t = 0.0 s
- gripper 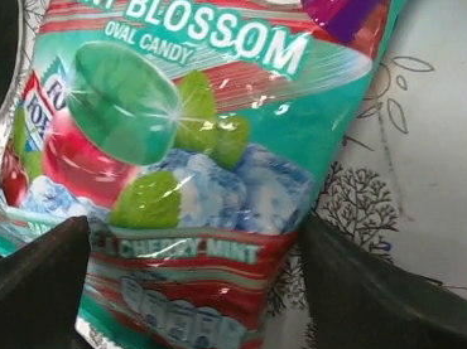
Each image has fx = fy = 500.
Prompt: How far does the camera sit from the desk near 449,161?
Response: 136 mm.

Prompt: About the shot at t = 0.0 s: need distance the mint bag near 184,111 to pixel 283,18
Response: 36 mm.

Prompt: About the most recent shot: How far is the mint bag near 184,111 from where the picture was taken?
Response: 136 mm.

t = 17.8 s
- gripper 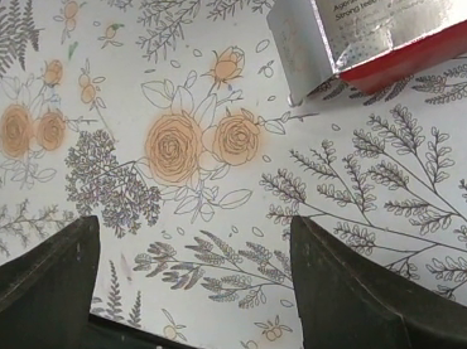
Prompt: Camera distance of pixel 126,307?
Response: 295 mm.

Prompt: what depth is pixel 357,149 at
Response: 224 mm.

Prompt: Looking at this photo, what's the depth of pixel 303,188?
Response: 238 mm.

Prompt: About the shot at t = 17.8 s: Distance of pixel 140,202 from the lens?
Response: 289 mm.

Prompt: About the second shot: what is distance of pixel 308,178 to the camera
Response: 236 mm.

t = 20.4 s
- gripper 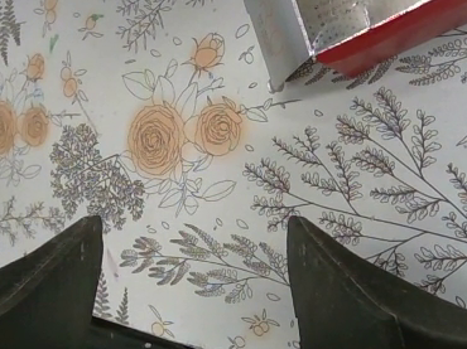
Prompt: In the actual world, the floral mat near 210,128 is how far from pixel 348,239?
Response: 87 mm.

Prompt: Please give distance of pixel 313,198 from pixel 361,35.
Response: 78 mm.

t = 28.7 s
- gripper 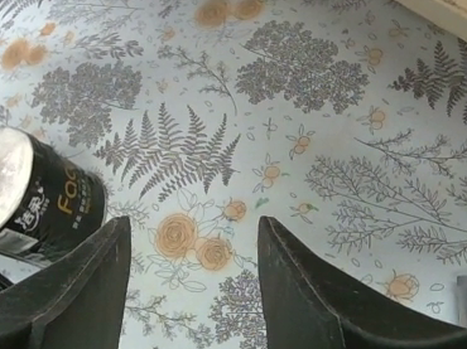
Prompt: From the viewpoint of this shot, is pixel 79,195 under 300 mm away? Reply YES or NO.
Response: NO.

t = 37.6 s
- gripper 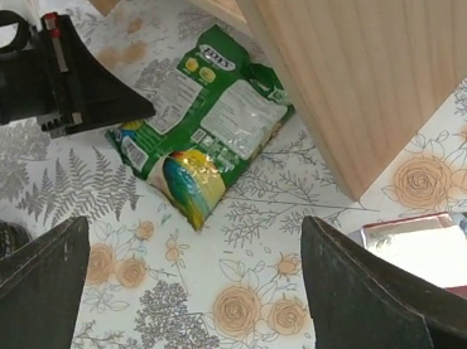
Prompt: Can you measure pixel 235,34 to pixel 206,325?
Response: 282 mm.

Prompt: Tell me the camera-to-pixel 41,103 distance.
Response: 394 mm.

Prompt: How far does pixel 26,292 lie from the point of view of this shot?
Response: 94 mm.

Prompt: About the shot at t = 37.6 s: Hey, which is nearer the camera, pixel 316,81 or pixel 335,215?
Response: Pixel 316,81.

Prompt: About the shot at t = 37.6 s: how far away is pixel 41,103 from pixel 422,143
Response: 303 mm.

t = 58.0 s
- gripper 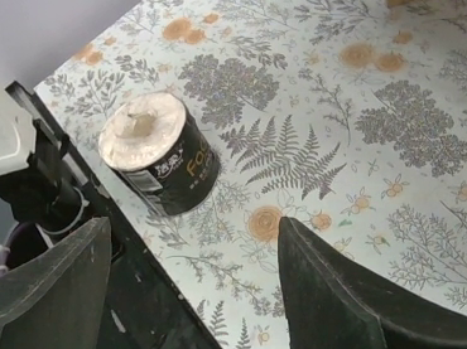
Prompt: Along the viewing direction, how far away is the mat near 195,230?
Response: 546 mm.

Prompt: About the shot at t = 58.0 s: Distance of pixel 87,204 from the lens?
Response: 600 mm.

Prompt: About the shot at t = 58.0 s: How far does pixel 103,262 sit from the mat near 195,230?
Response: 414 mm.

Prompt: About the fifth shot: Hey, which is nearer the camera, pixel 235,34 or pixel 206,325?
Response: Pixel 206,325.

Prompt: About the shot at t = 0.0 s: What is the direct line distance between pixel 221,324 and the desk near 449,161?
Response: 77 mm.

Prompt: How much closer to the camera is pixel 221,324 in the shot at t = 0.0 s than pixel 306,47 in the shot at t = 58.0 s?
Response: 494 mm.

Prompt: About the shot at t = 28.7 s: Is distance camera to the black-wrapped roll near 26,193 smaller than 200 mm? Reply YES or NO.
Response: NO.

